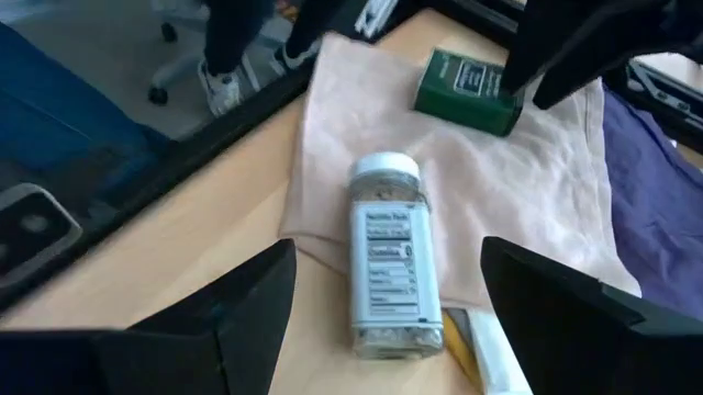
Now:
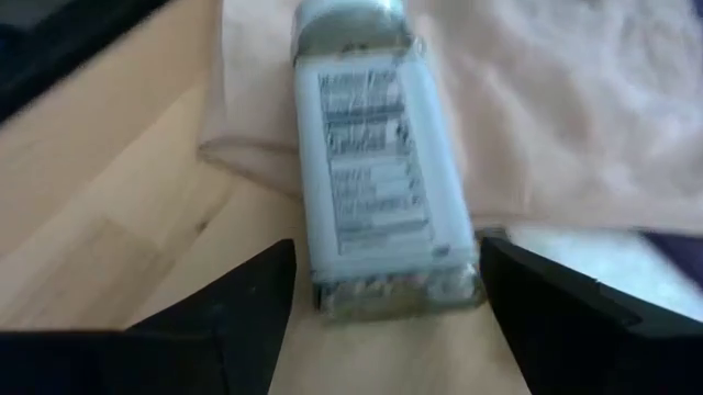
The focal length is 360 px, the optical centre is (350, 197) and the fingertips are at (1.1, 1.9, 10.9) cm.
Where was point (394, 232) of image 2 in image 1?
[399, 307]
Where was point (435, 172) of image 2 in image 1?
[424, 277]
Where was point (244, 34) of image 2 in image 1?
[315, 162]
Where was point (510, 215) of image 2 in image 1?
[468, 303]
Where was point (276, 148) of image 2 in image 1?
[329, 240]
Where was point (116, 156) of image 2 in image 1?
[229, 232]
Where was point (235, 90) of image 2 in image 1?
[308, 201]
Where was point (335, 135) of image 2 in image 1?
[372, 248]
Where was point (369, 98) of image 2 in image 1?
[392, 230]
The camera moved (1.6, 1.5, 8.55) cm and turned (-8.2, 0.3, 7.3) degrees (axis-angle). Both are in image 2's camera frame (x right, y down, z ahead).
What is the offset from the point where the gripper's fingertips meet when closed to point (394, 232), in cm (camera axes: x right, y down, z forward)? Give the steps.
Same point in image 1: (399, 307)
Lens distortion: small, but there's too little parallax to triangulate reliably
Depth ≈ 8.7 cm
Right of the camera = (x − centre x) × depth ÷ focal length = (394 − 350) × 8.7 ÷ 360 = 1.1 cm
Down from the camera = (y − centre y) × depth ÷ focal length = (232 − 197) × 8.7 ÷ 360 = 0.8 cm
Offset = (right, down, depth) − fingertips = (1.1, 0.8, 8.7) − (1.1, 1.9, 10.9) = (0.0, -1.1, -2.2) cm
Between the fingers? maybe
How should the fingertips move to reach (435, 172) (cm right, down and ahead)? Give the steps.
Same point in image 1: (424, 277)
Lens distortion: small
Corrected for the turn = (424, 277) rotated by (8.2, -0.3, -7.3) degrees = (427, 215)
Parallax in y = 215 − 172 = 43 px
Pixels from centre = 215 − 197 = 18 px
Depth = (focal length × move down − pixels from centre × move ahead) ÷ parallax = (360 × 1.5 − 18 × 8.55) ÷ 43 = (540 − 153.9) ÷ 43 = 386.1 ÷ 43 = 9.0 cm
Right of the camera = (x − centre x) × depth ÷ focal length = (435 − 350) × 9.0 ÷ 360 = 2.1 cm
Down from the camera = (y − centre y) × depth ÷ focal length = (172 − 197) × 9.0 ÷ 360 = -0.6 cm
Offset = (right, down, depth) − fingertips = (2.1, -0.6, 9.0) − (1.1, 1.9, 10.9) = (1.0, -2.5, -1.9) cm
Between the fingers? no
